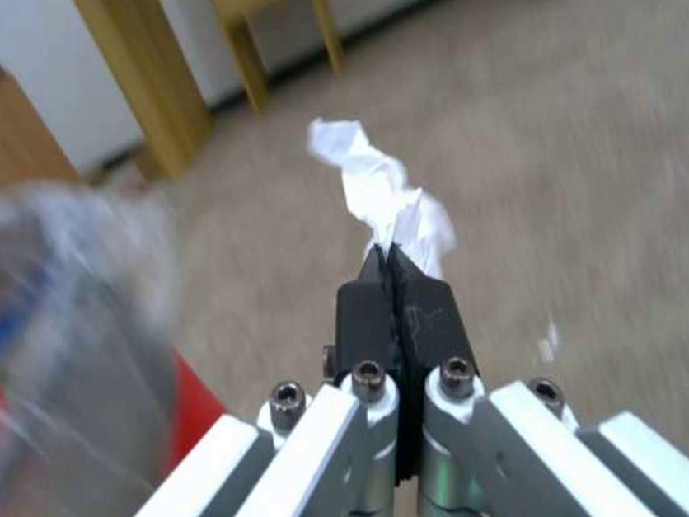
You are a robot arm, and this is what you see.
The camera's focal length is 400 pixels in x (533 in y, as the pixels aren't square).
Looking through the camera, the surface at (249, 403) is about 62.0 cm away.
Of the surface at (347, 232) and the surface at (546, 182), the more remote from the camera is the surface at (347, 232).
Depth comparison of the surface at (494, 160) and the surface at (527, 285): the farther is the surface at (494, 160).
